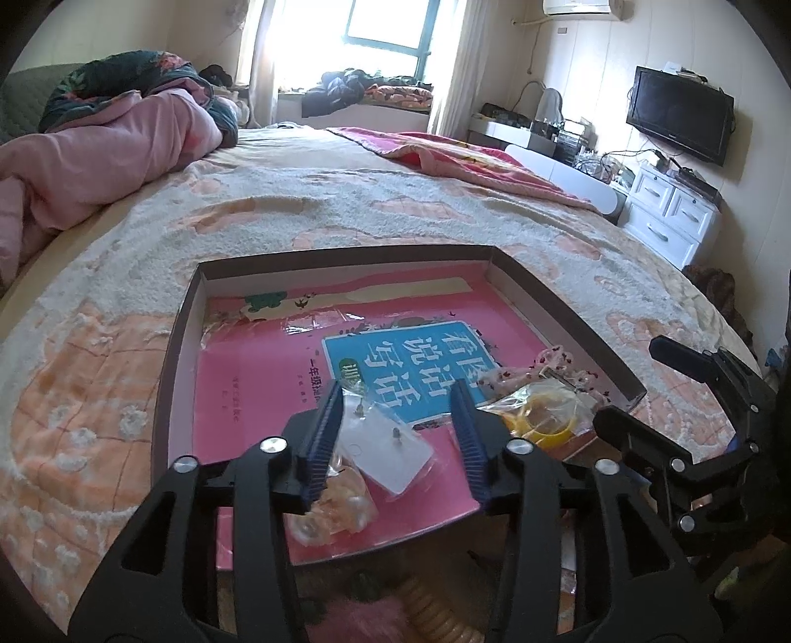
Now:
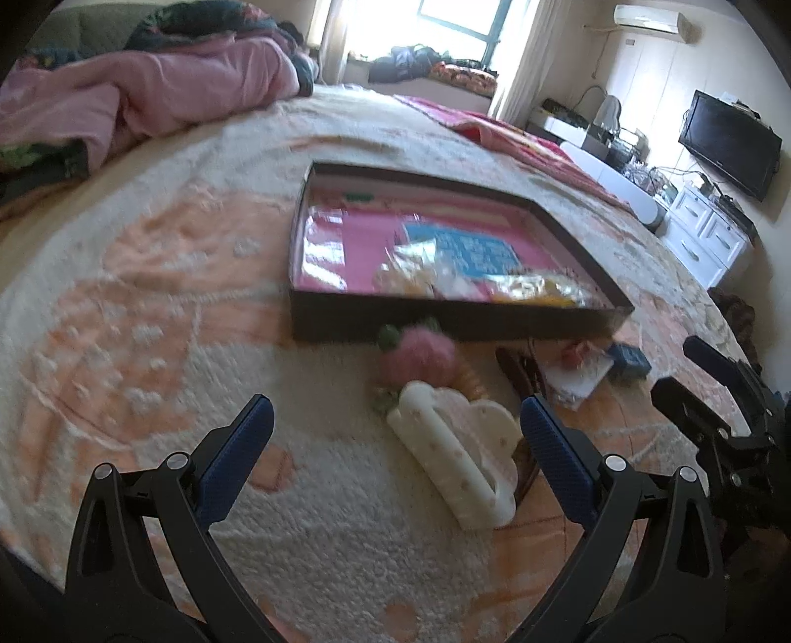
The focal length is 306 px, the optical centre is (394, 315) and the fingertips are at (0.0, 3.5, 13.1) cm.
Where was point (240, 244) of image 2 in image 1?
[125, 416]
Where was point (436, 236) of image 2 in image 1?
[370, 350]
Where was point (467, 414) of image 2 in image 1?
out of view
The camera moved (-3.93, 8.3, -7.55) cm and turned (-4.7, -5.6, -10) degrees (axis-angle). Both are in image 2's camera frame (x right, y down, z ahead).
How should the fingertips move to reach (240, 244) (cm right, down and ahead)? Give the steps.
In image 1: (125, 416)
Lens distortion: too large to triangulate
Depth ~ 22.5 cm
Right of the camera ~ -12.8 cm
Down from the camera ~ -5.9 cm
Offset = (right, down, depth) - fingertips = (-12.8, -5.9, 22.5) - (0.0, 3.5, 13.1) = (-12.8, -9.4, 9.4) cm
Between the fingers? no
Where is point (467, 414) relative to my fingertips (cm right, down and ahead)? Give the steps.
In image 1: out of view, so can't triangulate
Depth ~ 13.1 cm
Right of the camera ~ 3.3 cm
Down from the camera ~ 4.5 cm
Offset = (right, down, depth) - fingertips = (3.3, 4.5, 13.1) - (0.0, 3.5, 13.1) = (3.3, 1.0, 0.0) cm
Between the fingers? maybe
